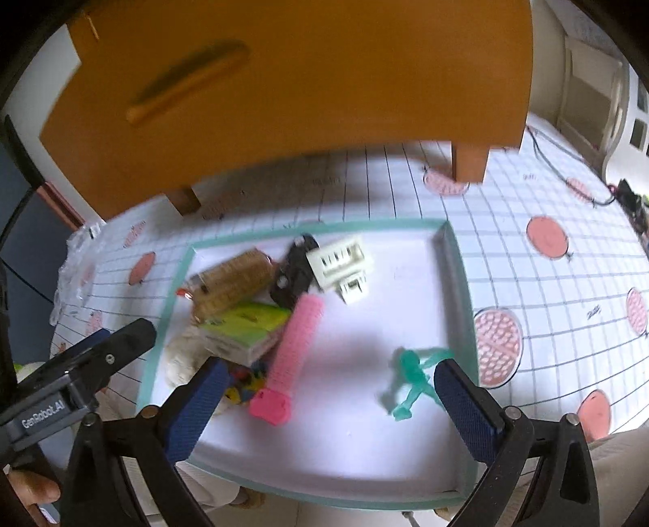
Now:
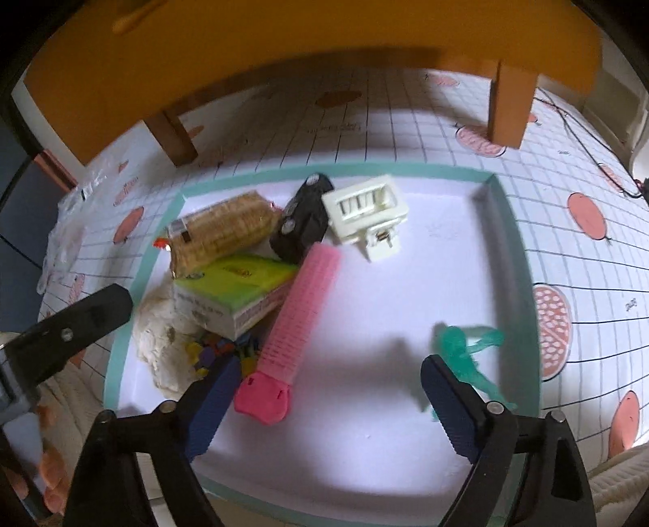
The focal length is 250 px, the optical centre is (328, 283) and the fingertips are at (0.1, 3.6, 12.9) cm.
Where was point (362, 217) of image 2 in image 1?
[339, 268]
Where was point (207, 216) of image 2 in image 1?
[219, 272]
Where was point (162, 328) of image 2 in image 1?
[188, 360]
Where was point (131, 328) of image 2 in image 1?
[158, 360]
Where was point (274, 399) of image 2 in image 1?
[279, 407]
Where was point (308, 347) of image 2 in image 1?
[301, 369]
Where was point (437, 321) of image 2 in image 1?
[398, 346]
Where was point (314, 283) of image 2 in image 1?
[304, 323]
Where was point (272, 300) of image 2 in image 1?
[274, 337]
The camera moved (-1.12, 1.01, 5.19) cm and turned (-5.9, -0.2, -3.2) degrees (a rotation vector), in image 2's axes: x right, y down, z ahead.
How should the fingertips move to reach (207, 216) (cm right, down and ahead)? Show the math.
Match in image 1: (219, 272)
Lens distortion: too large to triangulate
Depth by eye ~ 16.4 cm
Right of the camera ~ -8.9 cm
Down from the camera ~ -4.9 cm
Offset = (right, down, depth) - fingertips = (-8.9, -4.9, 16.4) - (0.1, 3.6, 12.9) = (-9.0, -8.5, 3.5) cm
Is that point where the fingertips would close? no
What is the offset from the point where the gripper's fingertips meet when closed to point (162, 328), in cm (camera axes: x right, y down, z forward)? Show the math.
Match in image 1: (188, 360)
Lens distortion: too large to triangulate
Depth by eye ~ 14.1 cm
Right of the camera ~ -11.3 cm
Down from the camera ~ 3.1 cm
Offset = (right, down, depth) - fingertips = (-11.3, 3.1, 14.1) - (0.1, 3.6, 12.9) = (-11.4, -0.5, 1.2) cm
Is that point where the fingertips would close? no
